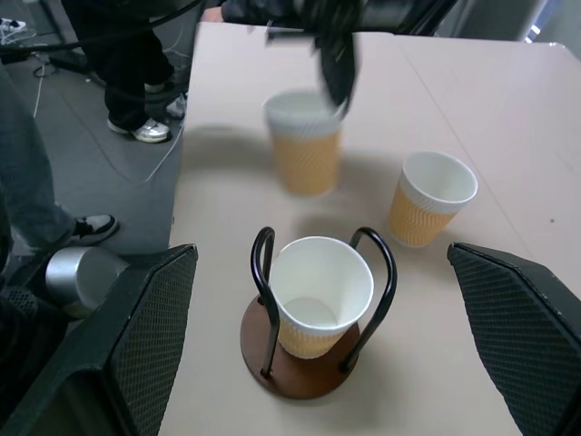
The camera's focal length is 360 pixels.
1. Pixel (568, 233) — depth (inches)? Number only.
16.8
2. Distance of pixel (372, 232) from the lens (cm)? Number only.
25.2
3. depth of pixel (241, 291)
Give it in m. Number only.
0.336
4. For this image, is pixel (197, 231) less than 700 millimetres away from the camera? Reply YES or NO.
YES
